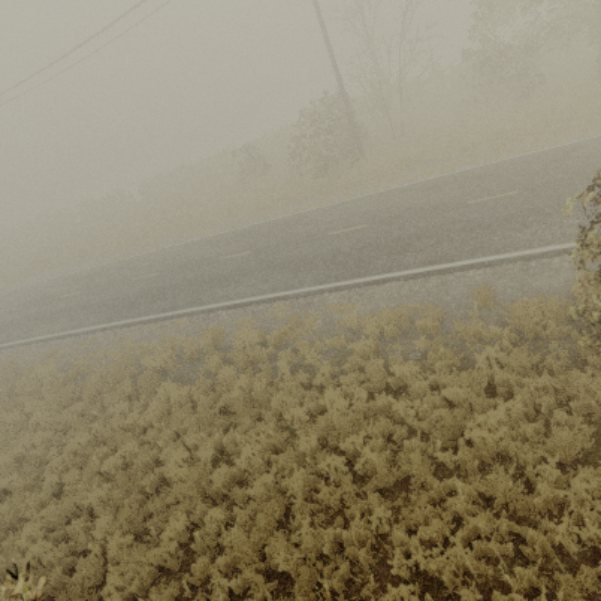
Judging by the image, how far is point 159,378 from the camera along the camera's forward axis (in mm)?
13908

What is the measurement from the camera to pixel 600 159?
1459cm

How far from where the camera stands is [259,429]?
1037 centimetres

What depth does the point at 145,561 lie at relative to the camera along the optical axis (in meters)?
8.19

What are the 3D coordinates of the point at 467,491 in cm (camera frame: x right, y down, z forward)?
(254, 291, 740)

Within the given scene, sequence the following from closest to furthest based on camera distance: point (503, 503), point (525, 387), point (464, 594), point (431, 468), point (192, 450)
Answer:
point (464, 594) → point (503, 503) → point (431, 468) → point (525, 387) → point (192, 450)

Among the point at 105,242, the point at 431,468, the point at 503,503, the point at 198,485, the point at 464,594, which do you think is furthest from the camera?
the point at 105,242

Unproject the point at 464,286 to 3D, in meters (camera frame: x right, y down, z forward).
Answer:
(4.12, -0.37, 12.12)

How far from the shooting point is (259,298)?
1567cm

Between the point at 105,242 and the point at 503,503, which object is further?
the point at 105,242

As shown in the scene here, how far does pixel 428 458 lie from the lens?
8464 millimetres

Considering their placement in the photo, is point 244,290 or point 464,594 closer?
point 464,594

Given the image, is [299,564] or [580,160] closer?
[299,564]

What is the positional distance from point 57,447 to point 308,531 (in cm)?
869

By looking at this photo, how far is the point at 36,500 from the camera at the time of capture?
1110cm

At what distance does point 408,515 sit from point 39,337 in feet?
61.3

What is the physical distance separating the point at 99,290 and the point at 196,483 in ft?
51.7

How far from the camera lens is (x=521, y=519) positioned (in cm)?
700

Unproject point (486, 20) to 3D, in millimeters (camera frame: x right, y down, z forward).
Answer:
(9201, -13919, 23518)

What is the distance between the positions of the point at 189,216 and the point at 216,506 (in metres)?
22.0
